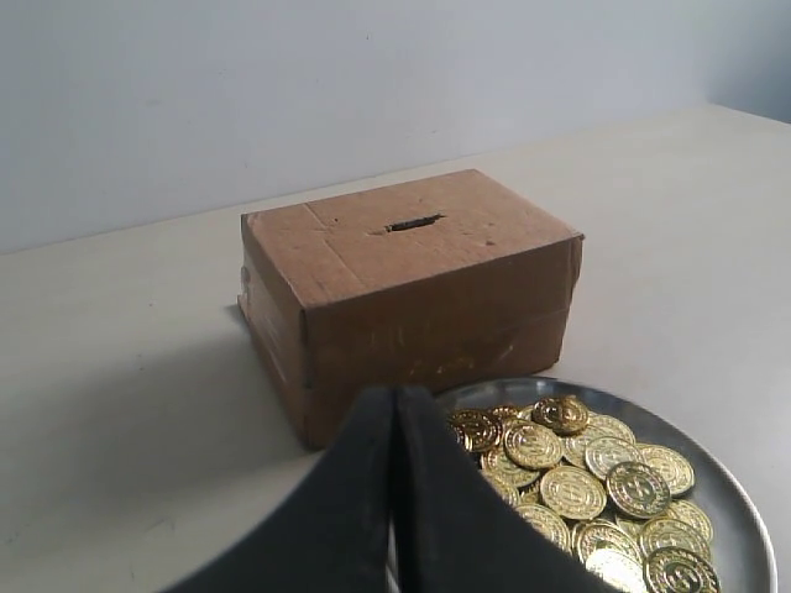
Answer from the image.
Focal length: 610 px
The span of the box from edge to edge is 0.15 meters.
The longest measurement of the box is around 0.23 meters.
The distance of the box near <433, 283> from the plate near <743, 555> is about 0.21 meters.
